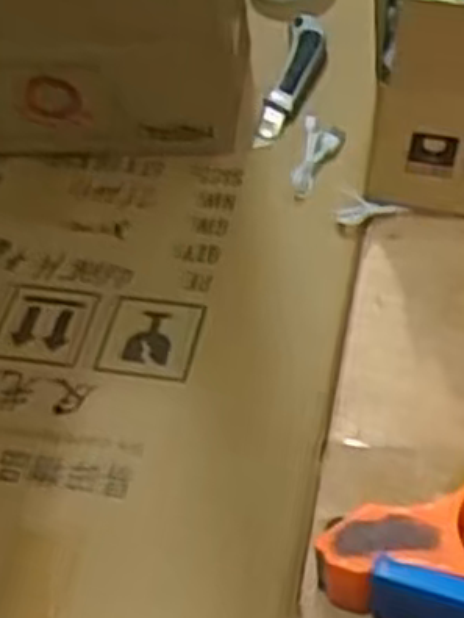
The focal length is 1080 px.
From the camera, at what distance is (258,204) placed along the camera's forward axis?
2.817 ft

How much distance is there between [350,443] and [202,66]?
1.046 feet

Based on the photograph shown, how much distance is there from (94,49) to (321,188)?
20.6cm

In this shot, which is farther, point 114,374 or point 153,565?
point 114,374

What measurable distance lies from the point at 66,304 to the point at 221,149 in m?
0.19

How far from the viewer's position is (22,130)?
0.90 m

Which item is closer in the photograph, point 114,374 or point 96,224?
point 114,374

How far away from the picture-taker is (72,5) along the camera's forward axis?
797 mm

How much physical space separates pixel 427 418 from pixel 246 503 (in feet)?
0.46

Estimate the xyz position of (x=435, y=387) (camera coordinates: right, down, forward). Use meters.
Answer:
(0.140, 0.054, 0.743)

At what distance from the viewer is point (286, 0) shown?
1.04 meters

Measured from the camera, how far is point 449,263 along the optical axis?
0.81 meters

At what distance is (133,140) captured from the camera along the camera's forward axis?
0.89 metres

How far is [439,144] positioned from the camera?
79.2 cm

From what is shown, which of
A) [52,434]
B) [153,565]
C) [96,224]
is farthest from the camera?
[96,224]

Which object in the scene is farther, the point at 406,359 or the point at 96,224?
the point at 96,224

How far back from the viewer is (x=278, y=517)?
689mm

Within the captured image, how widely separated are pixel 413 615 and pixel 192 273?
0.32 m

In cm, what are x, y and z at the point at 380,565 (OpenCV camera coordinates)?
(8.2, 14.2, 59.9)

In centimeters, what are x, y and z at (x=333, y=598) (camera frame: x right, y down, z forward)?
(6.1, 17.4, 65.1)

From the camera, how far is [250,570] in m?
0.66

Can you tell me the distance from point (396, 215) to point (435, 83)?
0.421 feet

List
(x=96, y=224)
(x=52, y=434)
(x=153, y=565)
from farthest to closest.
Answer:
1. (x=96, y=224)
2. (x=52, y=434)
3. (x=153, y=565)
